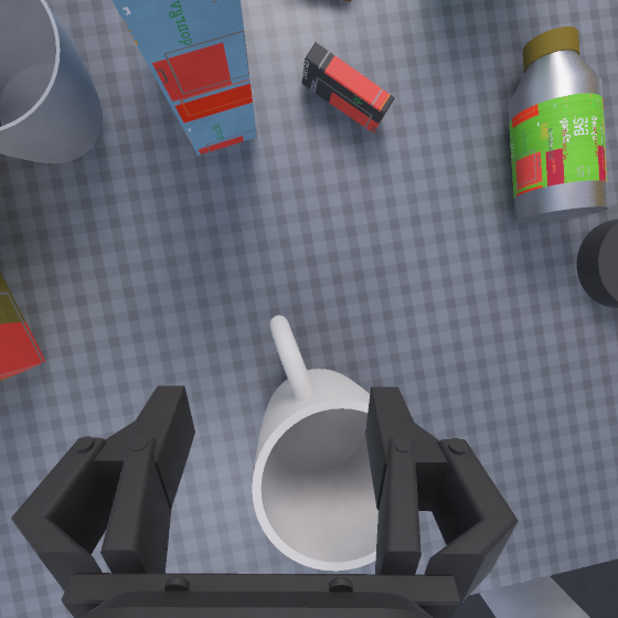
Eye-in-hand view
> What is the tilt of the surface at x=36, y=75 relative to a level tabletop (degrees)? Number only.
0
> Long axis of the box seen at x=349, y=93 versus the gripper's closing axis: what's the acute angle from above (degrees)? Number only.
32
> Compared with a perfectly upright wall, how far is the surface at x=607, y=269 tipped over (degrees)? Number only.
90
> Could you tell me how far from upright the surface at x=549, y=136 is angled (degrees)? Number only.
46
